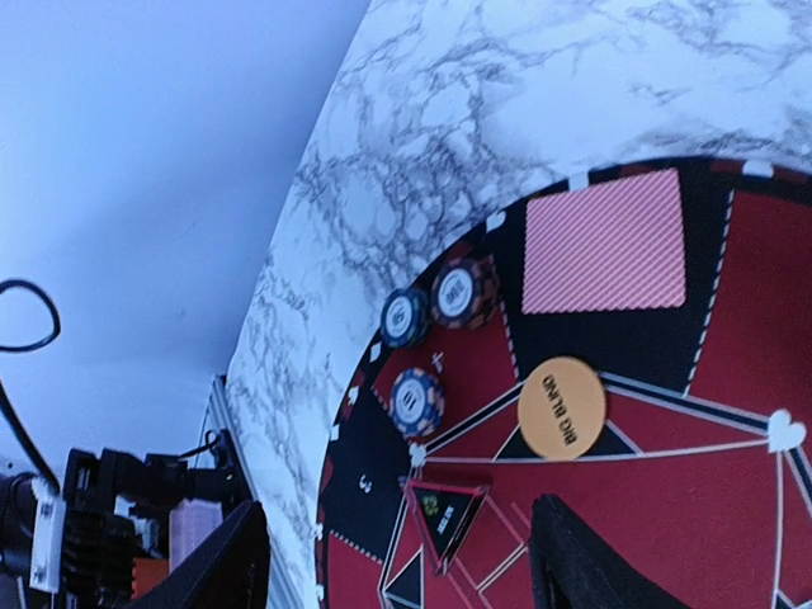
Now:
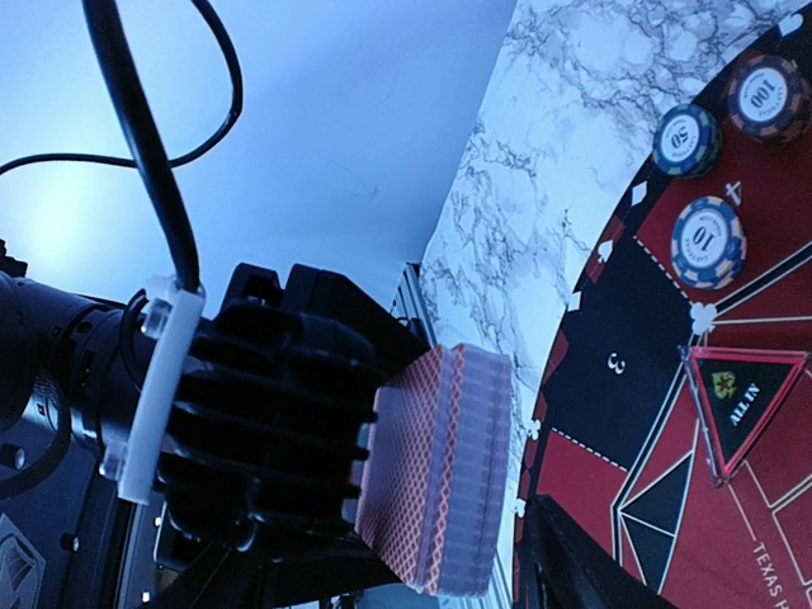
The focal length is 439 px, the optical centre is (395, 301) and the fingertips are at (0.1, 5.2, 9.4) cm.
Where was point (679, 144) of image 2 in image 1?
[397, 322]
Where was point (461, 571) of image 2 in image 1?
out of view
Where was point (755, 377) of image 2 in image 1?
[449, 501]
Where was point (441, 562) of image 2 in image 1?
out of view
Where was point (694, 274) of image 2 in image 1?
[404, 427]
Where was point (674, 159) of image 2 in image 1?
[393, 334]
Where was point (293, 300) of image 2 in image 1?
[103, 481]
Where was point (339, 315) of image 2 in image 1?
[135, 489]
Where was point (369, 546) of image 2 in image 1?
out of view
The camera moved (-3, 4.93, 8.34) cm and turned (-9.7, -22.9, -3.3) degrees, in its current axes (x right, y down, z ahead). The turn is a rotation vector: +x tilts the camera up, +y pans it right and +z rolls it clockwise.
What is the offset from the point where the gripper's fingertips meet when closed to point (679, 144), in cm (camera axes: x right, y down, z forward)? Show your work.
In image 1: (397, 322)
Lens distortion: too large to triangulate
Estimated depth ≈ 18.0 cm
Right of the camera ≈ 14.4 cm
Down from the camera ≈ -7.9 cm
From the fingertips = (right, down, depth) - fingertips = (14.4, -7.9, 18.0) - (0.1, 5.2, 9.4) = (14.3, -13.1, 8.6) cm
Between the fingers? no
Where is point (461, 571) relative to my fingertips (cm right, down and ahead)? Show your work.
In image 1: out of view, so can't triangulate
Estimated depth ≈ 8.7 cm
Right of the camera ≈ 1.5 cm
Down from the camera ≈ 6.2 cm
From the fingertips = (right, down, depth) - fingertips = (1.5, 6.2, 8.7) - (0.1, 5.2, 9.4) = (1.4, 1.0, -0.7) cm
Between the fingers? yes
